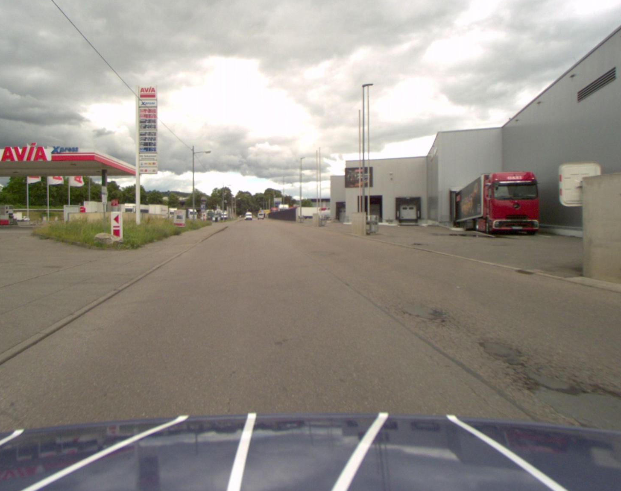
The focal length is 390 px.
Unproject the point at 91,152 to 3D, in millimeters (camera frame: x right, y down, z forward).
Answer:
(-14822, -6227, 23831)

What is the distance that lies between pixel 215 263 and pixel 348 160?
50214 millimetres

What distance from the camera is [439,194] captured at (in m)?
41.2

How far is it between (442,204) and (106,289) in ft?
124

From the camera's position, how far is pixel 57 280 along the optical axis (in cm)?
876

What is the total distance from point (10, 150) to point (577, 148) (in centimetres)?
3456

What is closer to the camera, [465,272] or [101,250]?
[465,272]

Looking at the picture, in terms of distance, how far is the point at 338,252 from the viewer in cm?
1479

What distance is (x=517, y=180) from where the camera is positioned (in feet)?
81.7

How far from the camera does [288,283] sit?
28.1ft

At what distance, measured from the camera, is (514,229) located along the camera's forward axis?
24981 mm

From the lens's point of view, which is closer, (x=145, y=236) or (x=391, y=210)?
(x=145, y=236)

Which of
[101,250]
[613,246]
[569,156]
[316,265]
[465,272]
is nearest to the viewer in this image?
[613,246]

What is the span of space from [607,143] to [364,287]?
1865cm

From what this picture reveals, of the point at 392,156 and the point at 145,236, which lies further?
the point at 392,156

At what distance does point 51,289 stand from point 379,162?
183 feet

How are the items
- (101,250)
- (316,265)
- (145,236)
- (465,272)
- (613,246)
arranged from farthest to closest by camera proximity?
(145,236) > (101,250) > (316,265) > (465,272) > (613,246)

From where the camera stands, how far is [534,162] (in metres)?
31.3

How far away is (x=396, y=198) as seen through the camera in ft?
194

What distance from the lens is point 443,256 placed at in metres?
13.5

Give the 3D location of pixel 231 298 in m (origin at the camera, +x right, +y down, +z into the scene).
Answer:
(-1.62, 1.05, 7.61)

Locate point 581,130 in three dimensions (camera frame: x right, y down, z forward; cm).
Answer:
(1436, -631, 2327)

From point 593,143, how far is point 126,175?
3351cm
